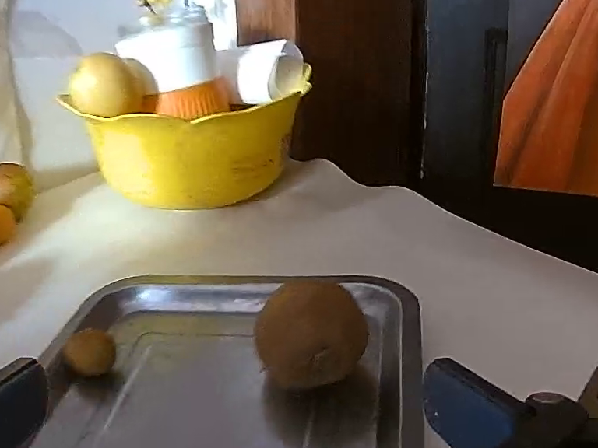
Q1. Picture-wise, does getting the pale fruit @ (100, 85) to the tray @ (187, 433) require moving it down or up?
A1. Down.

Q2. Would the pale fruit @ (100, 85) be too wide for fingers opened to 4 cm? True or false?
A2. True.

Q3. In the wrist camera image, does the kiwi @ (312, 331) need to be moved right or left to be at the tray @ (187, 433)?
A3. Left.

Q4. Looking through the camera, how would the pale fruit @ (100, 85) have to move, left/right, up/down and forward/back, to end up at the kiwi @ (312, 331)?
A4. Right 13.4 cm, down 15.1 cm, back 15.4 cm.

